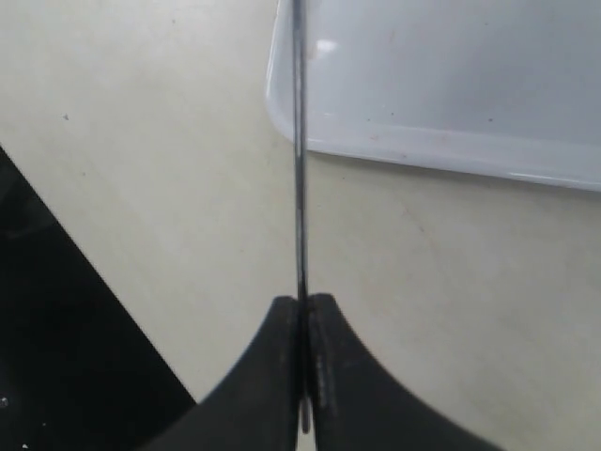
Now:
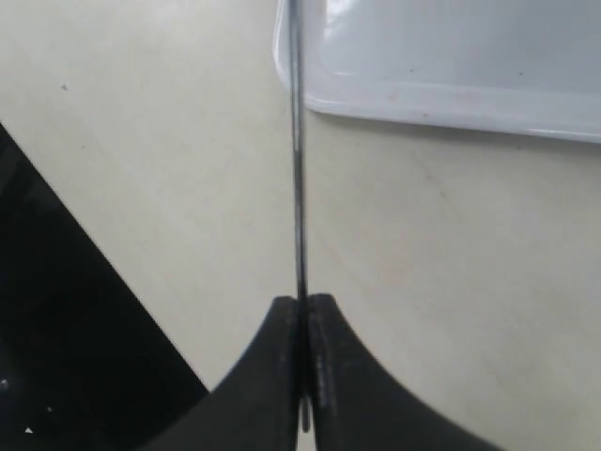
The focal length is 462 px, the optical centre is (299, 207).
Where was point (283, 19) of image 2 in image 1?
[274, 63]
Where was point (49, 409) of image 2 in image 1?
[43, 424]
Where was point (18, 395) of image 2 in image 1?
[15, 411]
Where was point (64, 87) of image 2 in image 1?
[65, 117]
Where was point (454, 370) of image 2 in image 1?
[429, 392]
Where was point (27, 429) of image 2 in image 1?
[24, 445]
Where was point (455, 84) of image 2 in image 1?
[431, 128]
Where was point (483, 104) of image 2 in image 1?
[455, 148]
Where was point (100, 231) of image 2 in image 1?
[98, 254]
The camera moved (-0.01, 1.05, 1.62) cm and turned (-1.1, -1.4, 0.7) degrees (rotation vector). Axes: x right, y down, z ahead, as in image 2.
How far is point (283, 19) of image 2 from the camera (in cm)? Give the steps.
Match in image 1: (274, 63)
Lens distortion: small
Corrected for the turn = (274, 63) rotated by (1.1, 1.4, -0.7) degrees = (283, 54)
Parallax in y = 54 - 19 = 35 px
Pixels from centre = 54 - 207 = -153 px
Depth = (focal length * move down - pixels from centre * move ahead) / parallax = (462 * 1.05 - (-153) * 1.62) / 35 = (485.1 - (-247.86)) / 35 = 732.96 / 35 = 20.9 cm
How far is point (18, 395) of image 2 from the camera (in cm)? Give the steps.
Match in image 1: (15, 411)
Lens distortion: small
Corrected for the turn = (15, 411) rotated by (1.1, 1.4, -0.7) degrees = (35, 401)
Parallax in x = 35 - 18 = 17 px
Pixels from centre = 35 - 299 = -264 px
Depth = (focal length * move right - pixels from centre * move ahead) / parallax = (462 * (-0.01) - (-264) * 1.62) / 17 = (-4.62 - (-427.68)) / 17 = 423.06 / 17 = 24.9 cm
